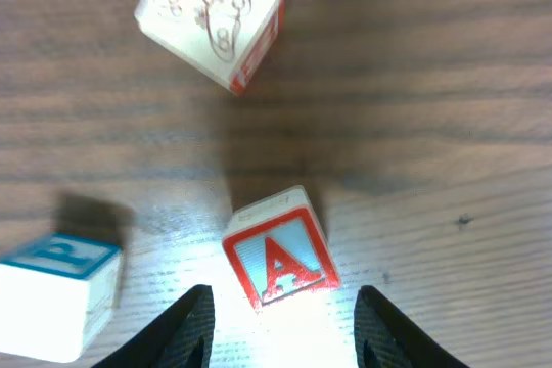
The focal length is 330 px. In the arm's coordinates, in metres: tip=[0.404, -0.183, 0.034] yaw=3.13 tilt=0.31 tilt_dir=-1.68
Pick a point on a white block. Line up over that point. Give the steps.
White block: at (219, 32)
Spot straight below the gripper: (277, 286)
Offset right in the image: about -0.017 m
Offset up in the image: about 0.075 m
Image right, in the arm's axes = (cos(yaw), sin(yaw)) = (cos(3.13), sin(3.13)) = (-1.000, 0.012)
Image up, in the arm's axes = (-sin(yaw), cos(yaw)) = (-0.012, -1.000)
Move = offset right * image right + offset up * image up = -0.017 * (-1.000, 0.012) + 0.075 * (-0.012, -1.000) = (0.016, -0.075) m
New position = tip + move = (0.404, -0.183) + (0.016, -0.075) = (0.420, -0.258) m
Distance to move = sqrt(0.016^2 + (-0.075)^2) = 0.077 m
Lined up before the move (within 0.02 m)? 0.077 >= 0.02, so no
